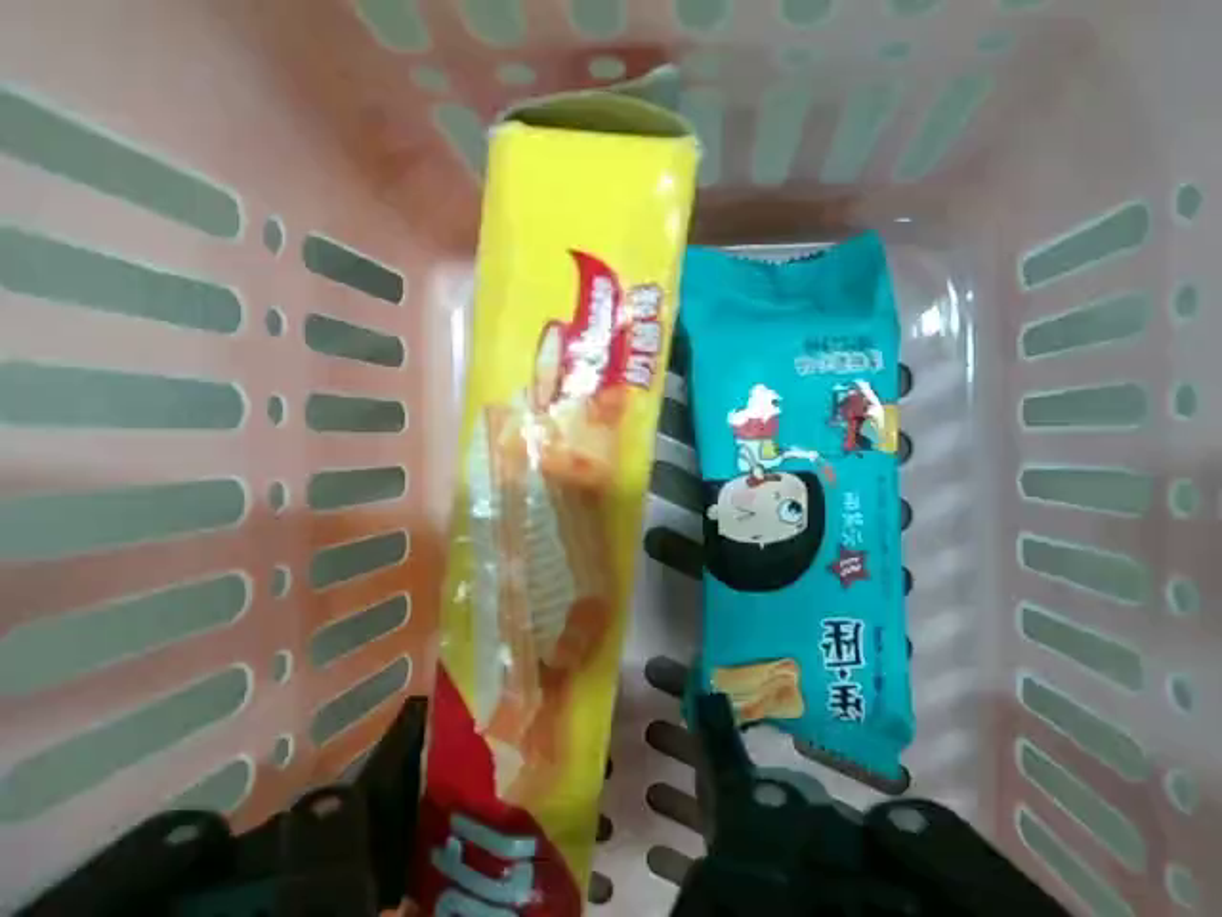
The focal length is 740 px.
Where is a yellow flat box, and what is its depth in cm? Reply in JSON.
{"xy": [552, 478], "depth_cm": 11.3}
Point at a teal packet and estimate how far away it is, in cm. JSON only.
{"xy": [799, 516], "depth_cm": 16.8}
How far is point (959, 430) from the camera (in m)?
0.197
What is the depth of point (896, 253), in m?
0.197
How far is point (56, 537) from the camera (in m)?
0.096
